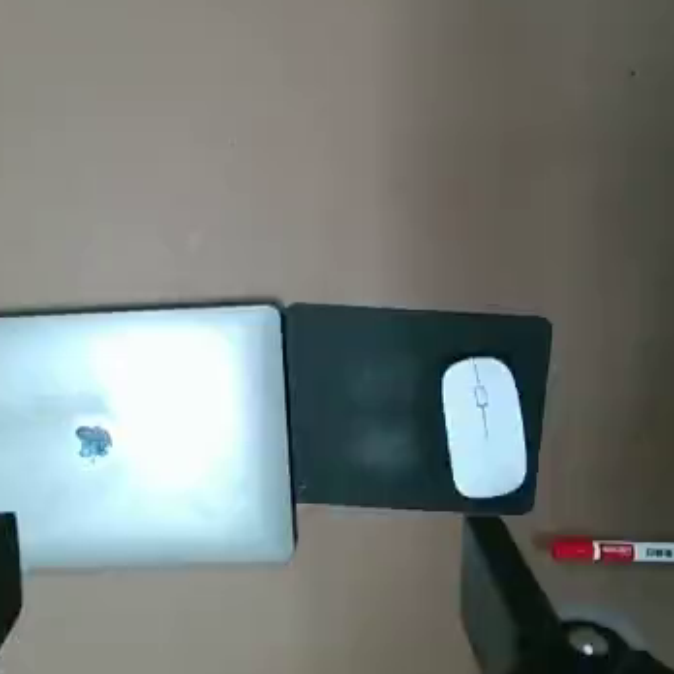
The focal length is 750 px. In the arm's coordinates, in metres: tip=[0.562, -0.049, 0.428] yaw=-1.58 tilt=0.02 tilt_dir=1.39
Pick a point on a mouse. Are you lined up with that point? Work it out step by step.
Mouse: at (483, 423)
Where the gripper would land: (294, 278)
Gap right in the picture ~ 0.143 m
Gap up in the picture ~ -0.108 m
Picture right, in the arm's axes = (cos(yaw), sin(yaw)) = (cos(-1.58), sin(-1.58)) = (-0.009, -1.000)
Picture up, in the arm's axes = (-sin(yaw), cos(yaw)) = (1.000, -0.009)
Move = gap right * picture right + gap up * picture up = 0.143 * (-0.009, -1.000) + (-0.108) * (1.000, -0.009) = (-0.109, -0.142) m
Goal = tip + move = (0.562, -0.049) + (-0.109, -0.142) = (0.453, -0.191) m
Length of the move = sqrt((-0.109)**2 + (-0.142)**2) = 0.179 m
Lined up (within 0.02 m)? 0.179 >= 0.02, so no
